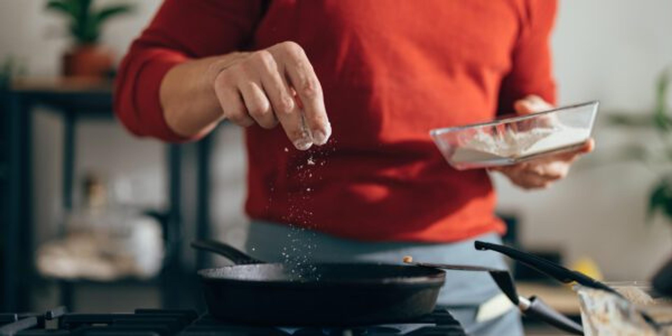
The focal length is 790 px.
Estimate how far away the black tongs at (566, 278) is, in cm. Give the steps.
Opposite edges: (474, 241), (658, 323)
Real span ≈ 16.7 cm
Span in pixels = √((658 - 474)² + (323 - 241)²) = 201 px
Distance = focal length × real span / span in pixels = 790 × 16.7 / 201 = 65.6 cm
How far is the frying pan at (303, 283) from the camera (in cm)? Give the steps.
Opposite edges: (199, 275), (435, 304)
Real span ≈ 18.5 cm
Span in pixels = √((435 - 199)² + (304 - 275)²) = 238 px
Distance = focal length × real span / span in pixels = 790 × 18.5 / 238 = 61.4 cm
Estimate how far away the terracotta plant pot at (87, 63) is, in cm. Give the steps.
Opposite edges: (61, 60), (113, 62)
Real span ≈ 17.6 cm
Span in pixels = √((113 - 61)² + (62 - 60)²) = 52 px
Distance = focal length × real span / span in pixels = 790 × 17.6 / 52 = 267.4 cm
